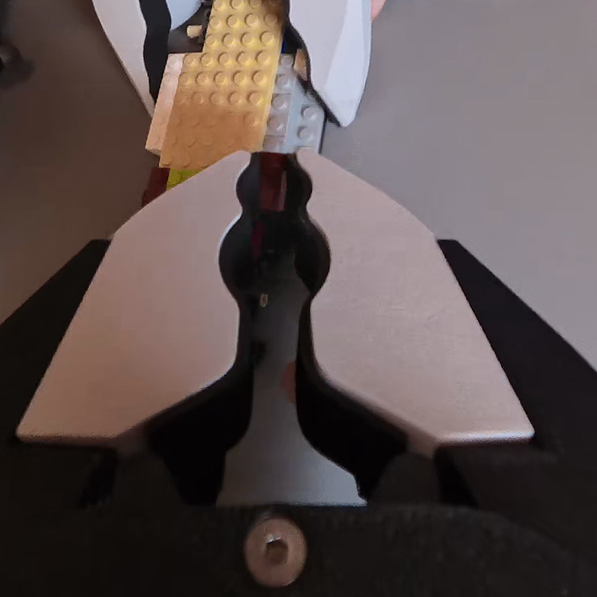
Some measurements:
(1) Need depth of the surface at (550,388) from the camera. Answer in millimeters. Number only.
Solution: 75
(2) which one closer to camera, the surface at (81,184) or the surface at (360,59)?
Solution: surface at (360,59)
(3) Which is nearer to the camera, would you say: the surface at (202,84) or the surface at (333,45)?
Solution: surface at (333,45)
